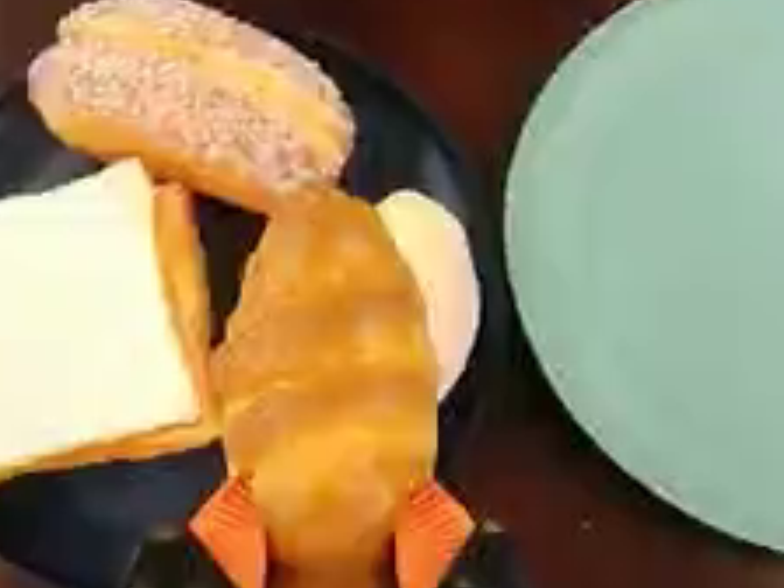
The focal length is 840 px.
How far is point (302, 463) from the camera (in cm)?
16.6
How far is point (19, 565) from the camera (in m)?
0.324
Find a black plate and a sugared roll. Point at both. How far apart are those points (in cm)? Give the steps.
Black plate: at (68, 526), depth ≈ 33.2 cm
Sugared roll: at (169, 82), depth ≈ 31.7 cm
Gap across the image ≈ 17.7 cm
Depth gap = 33.2 − 31.7 = 1.5 cm
Straight-line distance = √(gap across the image² + depth gap²) = √(17.7² + 1.5²) = 17.8 cm
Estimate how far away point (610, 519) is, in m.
0.330
